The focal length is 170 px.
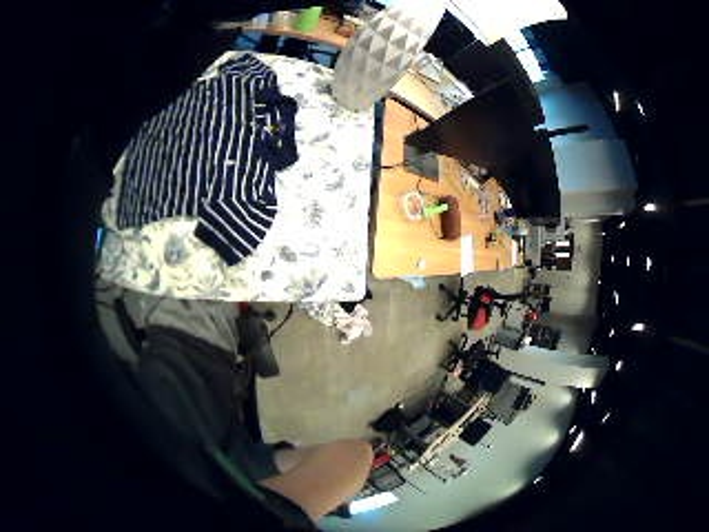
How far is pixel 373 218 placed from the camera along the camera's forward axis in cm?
61.9

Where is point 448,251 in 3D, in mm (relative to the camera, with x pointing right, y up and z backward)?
(462, -46, -811)

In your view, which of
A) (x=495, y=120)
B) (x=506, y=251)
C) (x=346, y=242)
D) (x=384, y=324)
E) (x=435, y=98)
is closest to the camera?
(x=495, y=120)

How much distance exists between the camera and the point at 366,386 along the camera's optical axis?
1.869 metres

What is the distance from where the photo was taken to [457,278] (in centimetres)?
267.6

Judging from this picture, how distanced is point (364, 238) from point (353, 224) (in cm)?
5.5

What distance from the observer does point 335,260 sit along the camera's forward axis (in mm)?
481

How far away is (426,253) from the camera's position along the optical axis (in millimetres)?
727

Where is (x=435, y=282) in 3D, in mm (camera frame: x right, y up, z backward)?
(1149, -598, -2381)

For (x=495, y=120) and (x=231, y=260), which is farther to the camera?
(x=231, y=260)

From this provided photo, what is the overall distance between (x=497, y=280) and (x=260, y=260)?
4.788 metres

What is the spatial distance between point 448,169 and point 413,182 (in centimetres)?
33.6

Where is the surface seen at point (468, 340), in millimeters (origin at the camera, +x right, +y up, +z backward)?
(2367, -2100, -2941)

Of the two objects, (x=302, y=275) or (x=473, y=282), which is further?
(x=473, y=282)

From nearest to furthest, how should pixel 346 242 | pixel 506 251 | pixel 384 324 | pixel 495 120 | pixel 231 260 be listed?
pixel 495 120 → pixel 231 260 → pixel 346 242 → pixel 506 251 → pixel 384 324

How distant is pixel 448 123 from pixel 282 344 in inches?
76.05

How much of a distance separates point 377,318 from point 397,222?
62.72 inches

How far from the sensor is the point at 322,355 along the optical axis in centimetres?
160.7

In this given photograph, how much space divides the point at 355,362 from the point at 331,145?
2.177m

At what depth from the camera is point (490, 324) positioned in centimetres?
352.1

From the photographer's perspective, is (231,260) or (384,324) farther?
(384,324)

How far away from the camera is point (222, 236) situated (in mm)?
338

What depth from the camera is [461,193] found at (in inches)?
35.21
